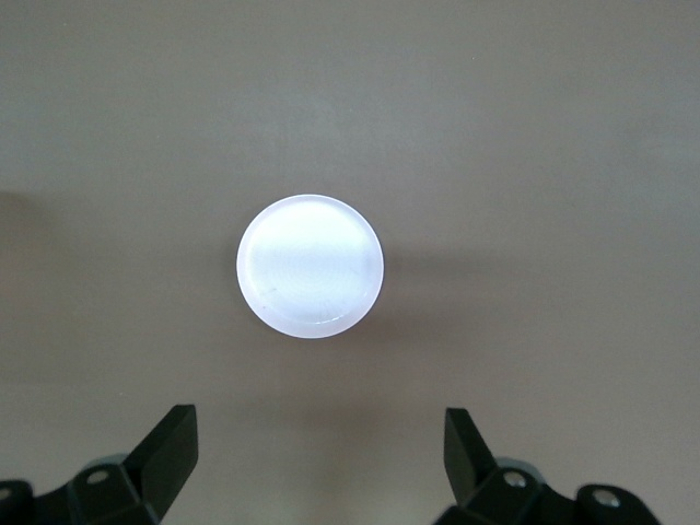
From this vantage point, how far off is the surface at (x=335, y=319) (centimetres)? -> 55.8
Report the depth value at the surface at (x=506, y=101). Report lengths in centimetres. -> 51.8
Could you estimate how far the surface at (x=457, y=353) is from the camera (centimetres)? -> 57.6
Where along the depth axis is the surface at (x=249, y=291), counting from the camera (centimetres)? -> 54.5
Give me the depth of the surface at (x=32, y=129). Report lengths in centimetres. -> 51.8
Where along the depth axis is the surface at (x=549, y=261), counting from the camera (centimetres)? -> 55.5
